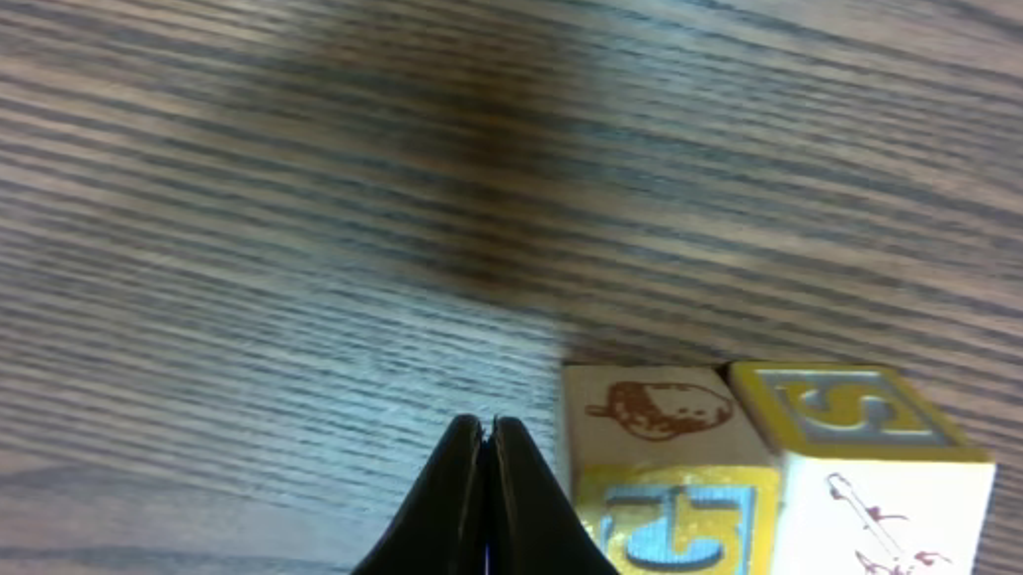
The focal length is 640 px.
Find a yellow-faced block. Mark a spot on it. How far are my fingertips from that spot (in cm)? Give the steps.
Where the fingertips would meet: at (482, 452), depth ~ 9.5 cm
Yellow-faced block: at (676, 475), depth ~ 9.1 cm
Ahead = object depth - fingertip depth = 9.1 - 9.5 = -0.4 cm
Right of the fingertips ~ 2.8 cm
Down from the fingertips ~ 0.2 cm
Distance = sqrt(ahead**2 + right**2 + down**2) = sqrt((-0.4)**2 + 2.8**2 + 0.2**2) = 2.8 cm
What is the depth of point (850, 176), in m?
0.110
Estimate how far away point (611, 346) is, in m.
0.120
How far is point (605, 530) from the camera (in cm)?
9.4
